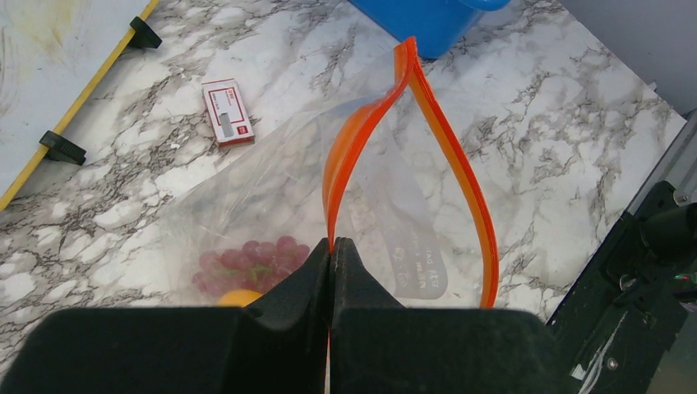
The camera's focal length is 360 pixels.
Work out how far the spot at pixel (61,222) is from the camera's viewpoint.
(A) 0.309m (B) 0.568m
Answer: (A) 0.309m
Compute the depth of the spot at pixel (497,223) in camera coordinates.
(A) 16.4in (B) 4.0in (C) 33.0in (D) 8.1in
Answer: (A) 16.4in
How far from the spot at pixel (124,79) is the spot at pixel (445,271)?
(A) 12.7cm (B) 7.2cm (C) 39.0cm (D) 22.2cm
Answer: (C) 39.0cm
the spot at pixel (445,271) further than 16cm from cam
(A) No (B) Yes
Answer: (B) Yes
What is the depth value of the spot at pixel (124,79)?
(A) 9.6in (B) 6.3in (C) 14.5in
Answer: (C) 14.5in
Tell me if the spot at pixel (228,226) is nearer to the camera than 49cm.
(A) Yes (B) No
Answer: (A) Yes
